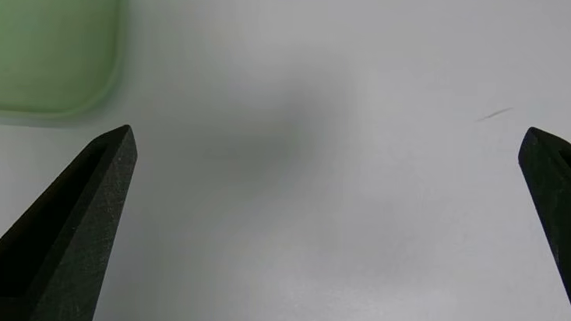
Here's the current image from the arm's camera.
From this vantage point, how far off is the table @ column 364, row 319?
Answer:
26.4 cm
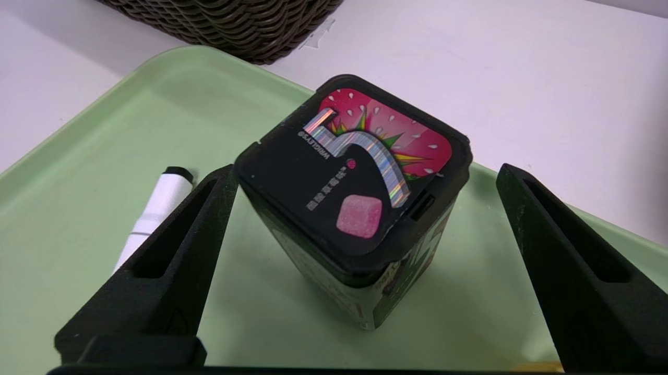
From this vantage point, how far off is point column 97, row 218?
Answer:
17.4 cm
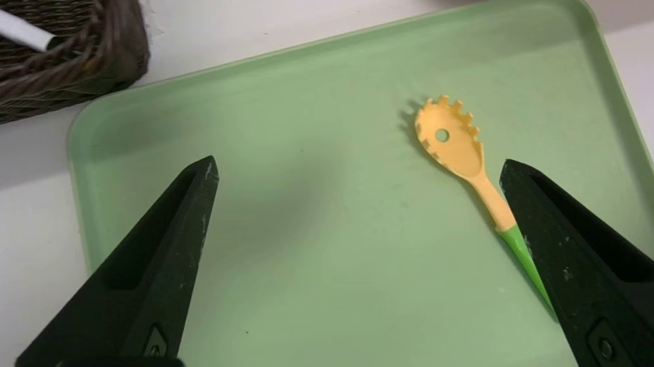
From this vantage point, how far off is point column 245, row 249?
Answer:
26.5 cm
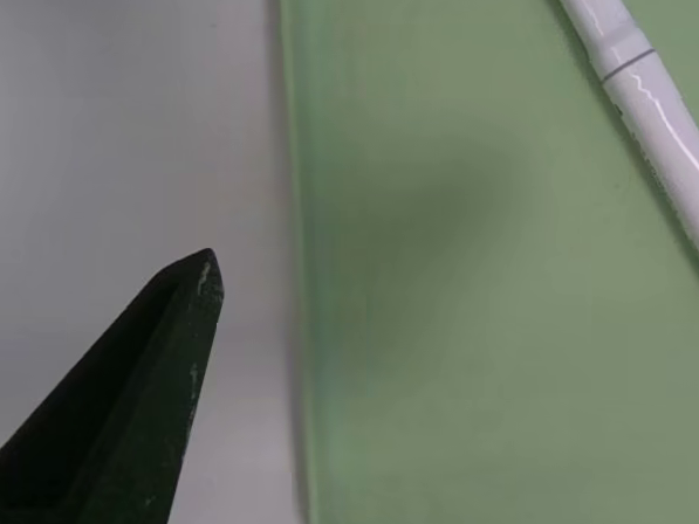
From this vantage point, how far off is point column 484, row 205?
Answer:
22.2 cm
